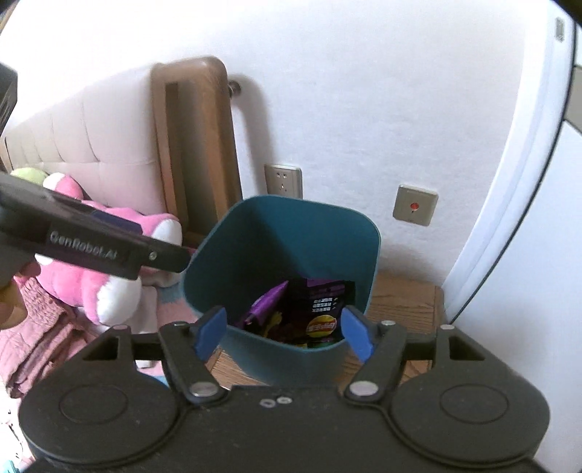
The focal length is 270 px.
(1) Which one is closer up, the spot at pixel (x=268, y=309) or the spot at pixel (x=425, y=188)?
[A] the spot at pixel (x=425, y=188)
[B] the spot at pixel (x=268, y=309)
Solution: [B]
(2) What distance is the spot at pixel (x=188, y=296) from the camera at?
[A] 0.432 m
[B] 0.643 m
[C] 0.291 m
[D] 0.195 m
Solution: [C]
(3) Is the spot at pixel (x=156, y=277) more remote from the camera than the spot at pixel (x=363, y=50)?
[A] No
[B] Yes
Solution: [B]
